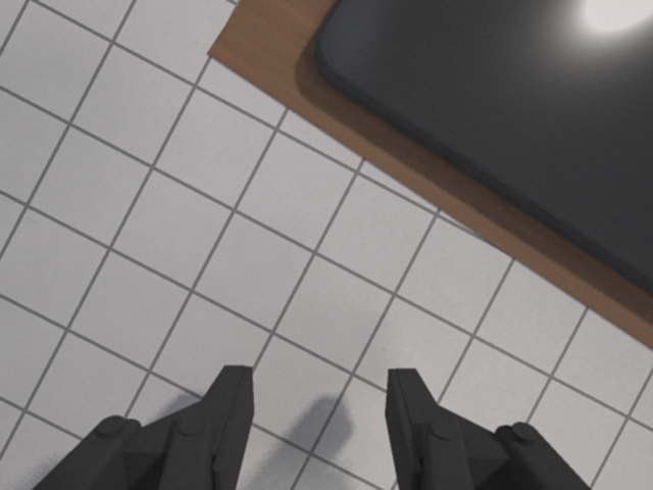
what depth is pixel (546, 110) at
Approx. 10.7 centimetres
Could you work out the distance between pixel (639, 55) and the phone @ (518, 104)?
Approx. 3.5 centimetres
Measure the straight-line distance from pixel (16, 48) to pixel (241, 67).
Approx. 6.3 centimetres
